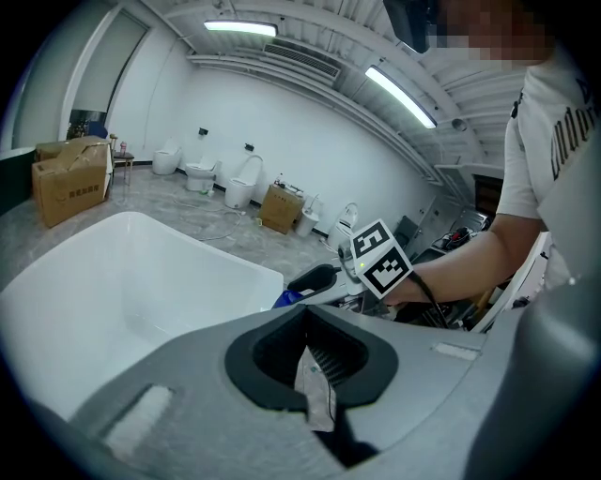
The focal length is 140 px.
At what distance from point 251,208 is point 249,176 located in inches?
24.32

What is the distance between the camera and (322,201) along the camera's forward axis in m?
3.018

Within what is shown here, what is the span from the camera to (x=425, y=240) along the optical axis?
136.30 inches

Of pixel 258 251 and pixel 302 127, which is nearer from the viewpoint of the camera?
pixel 258 251

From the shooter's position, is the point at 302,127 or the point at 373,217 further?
the point at 373,217

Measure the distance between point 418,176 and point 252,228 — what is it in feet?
13.088

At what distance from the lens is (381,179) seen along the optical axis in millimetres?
2856

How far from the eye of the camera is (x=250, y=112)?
7.187 ft

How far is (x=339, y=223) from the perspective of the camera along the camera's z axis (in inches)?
121.50

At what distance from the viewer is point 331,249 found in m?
2.881

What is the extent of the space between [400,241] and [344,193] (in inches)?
80.08

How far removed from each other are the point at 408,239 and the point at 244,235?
3933 mm

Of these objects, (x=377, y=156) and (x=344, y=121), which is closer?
(x=344, y=121)

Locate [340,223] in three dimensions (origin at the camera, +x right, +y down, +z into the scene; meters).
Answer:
(0.842, -0.336, 3.114)

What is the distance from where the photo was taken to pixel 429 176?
260.2cm

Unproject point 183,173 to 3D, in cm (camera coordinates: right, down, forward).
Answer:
(-271.3, -147.7, 250.8)

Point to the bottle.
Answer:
(286,299)

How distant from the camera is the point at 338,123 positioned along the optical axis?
237.2cm
